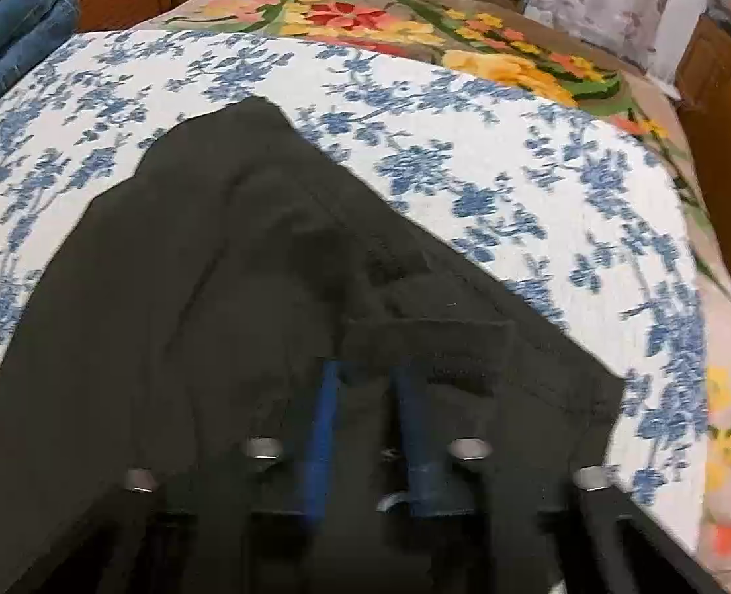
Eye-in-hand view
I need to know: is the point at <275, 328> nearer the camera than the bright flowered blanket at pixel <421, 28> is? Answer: Yes.
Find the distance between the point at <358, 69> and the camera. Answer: 23.3 centimeters.
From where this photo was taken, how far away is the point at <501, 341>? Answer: 12.9 centimeters.
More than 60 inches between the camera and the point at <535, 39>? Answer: No.
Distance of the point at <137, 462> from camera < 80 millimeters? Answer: No.
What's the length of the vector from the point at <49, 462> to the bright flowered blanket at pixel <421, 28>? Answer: 103.4 centimeters.
